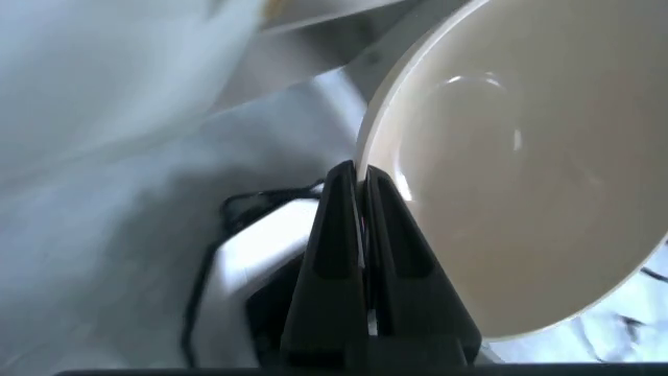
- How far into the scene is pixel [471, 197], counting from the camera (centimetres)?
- Pixel [471, 197] sits about 18.5 centimetres away.
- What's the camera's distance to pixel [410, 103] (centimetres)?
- Maybe 15.1 centimetres.
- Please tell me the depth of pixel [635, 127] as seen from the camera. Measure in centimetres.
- It's about 14.9 centimetres away.
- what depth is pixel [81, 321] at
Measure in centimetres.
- Around 57.3 centimetres.
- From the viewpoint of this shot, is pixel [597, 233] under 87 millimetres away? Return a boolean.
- False
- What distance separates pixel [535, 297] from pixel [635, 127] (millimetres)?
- ~90 millimetres
